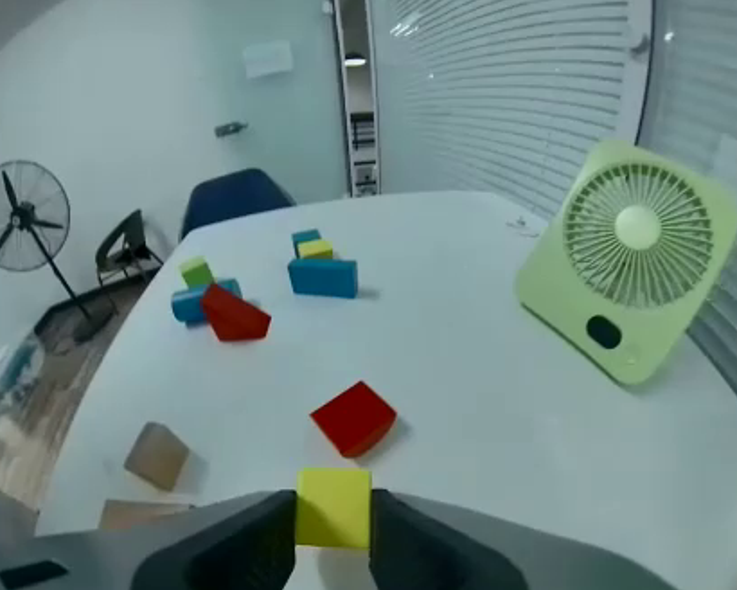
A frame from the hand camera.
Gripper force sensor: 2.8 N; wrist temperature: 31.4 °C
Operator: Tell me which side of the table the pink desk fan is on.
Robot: The desk fan is light green, not pink, and it is on the right side of the table.
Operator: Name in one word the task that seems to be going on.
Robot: Grasping
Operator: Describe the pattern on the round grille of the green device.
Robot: Thin slats radiating from the center
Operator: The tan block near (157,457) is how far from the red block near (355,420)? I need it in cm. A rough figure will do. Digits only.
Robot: 11
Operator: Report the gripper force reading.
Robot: The gripper force sensor reads 2.8 N.
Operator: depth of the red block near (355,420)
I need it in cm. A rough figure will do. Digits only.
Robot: 13
